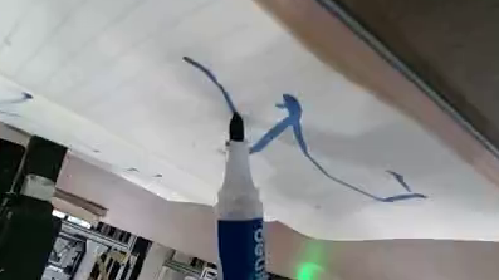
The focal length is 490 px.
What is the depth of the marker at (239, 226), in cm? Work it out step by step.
True span ≈ 1.3 cm
Opposite edges: (218, 227), (263, 226)
Span in pixels = √((263 - 218)² + (227 - 226)²) = 45 px
Depth = focal length × true span / span in pixels = 490 × 1.3 / 45 = 14.2 cm
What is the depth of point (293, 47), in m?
0.100
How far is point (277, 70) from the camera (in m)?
0.111
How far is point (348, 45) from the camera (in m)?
0.098
